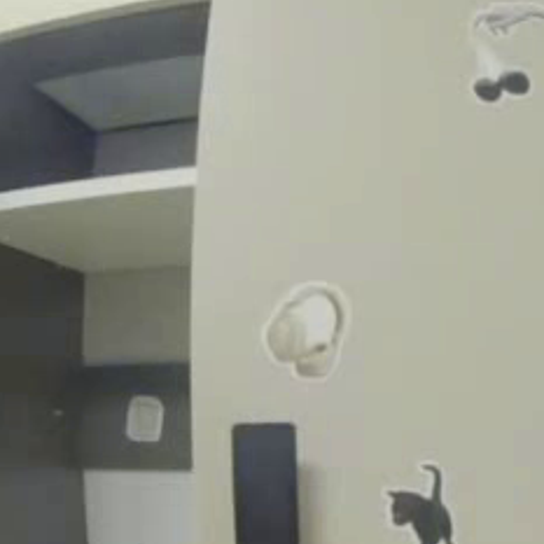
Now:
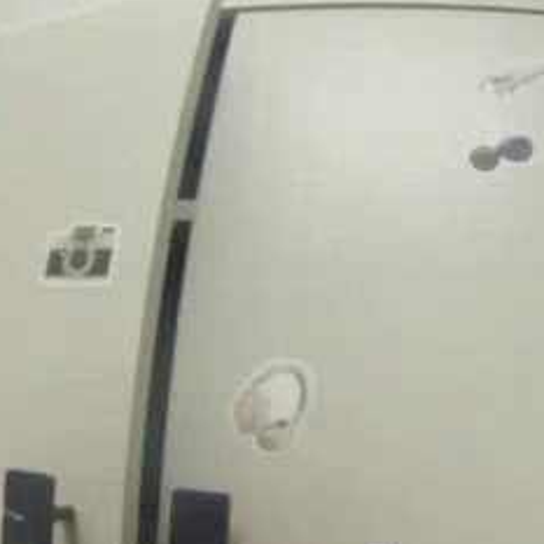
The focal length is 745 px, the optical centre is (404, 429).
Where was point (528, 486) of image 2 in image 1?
out of view
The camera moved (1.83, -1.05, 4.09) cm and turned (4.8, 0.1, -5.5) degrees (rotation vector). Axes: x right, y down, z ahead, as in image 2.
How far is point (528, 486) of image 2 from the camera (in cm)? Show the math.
Match in image 1: out of view, so can't triangulate
Depth by eye ~ 38.0 cm
